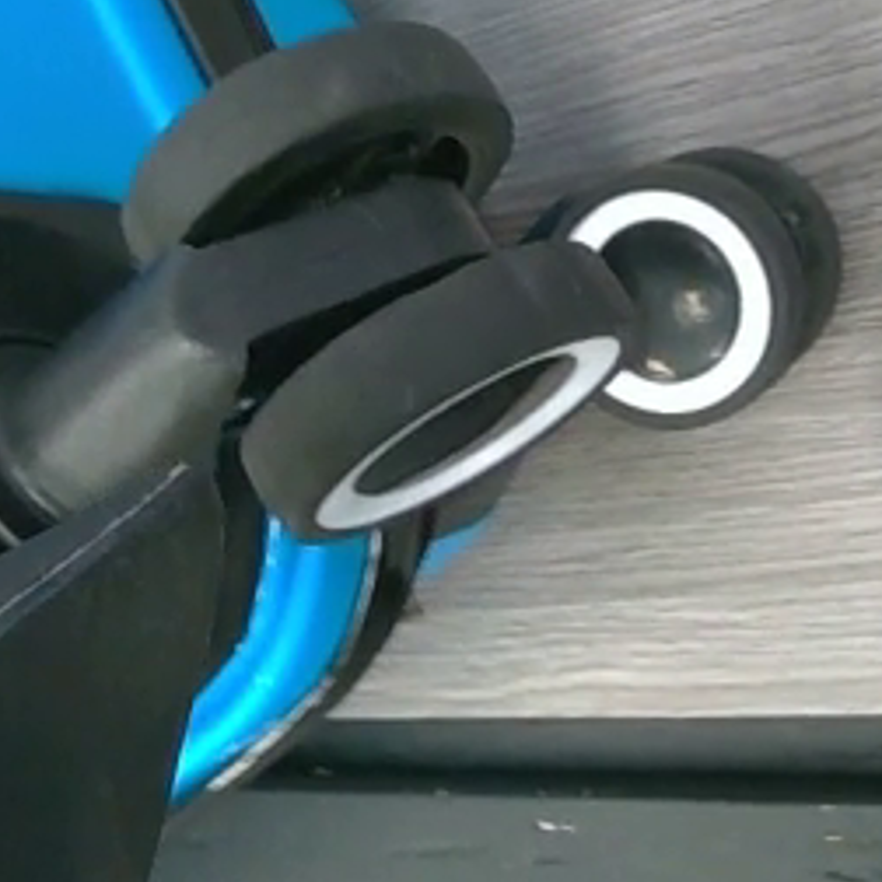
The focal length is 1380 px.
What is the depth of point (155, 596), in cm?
12.9
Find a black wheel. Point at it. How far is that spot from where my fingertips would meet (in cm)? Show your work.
Where the fingertips would meet: at (563, 493), depth ~ 14.9 cm
Black wheel: at (330, 117), depth ~ 17.0 cm
Ahead = object depth - fingertip depth = 17.0 - 14.9 = 2.1 cm
Right of the fingertips ~ -2.9 cm
Down from the fingertips ~ -4.4 cm
Straight-line distance = sqrt(ahead**2 + right**2 + down**2) = sqrt(2.1**2 + (-2.9)**2 + (-4.4)**2) = 5.7 cm
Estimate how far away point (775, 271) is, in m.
0.26
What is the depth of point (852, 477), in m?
0.31
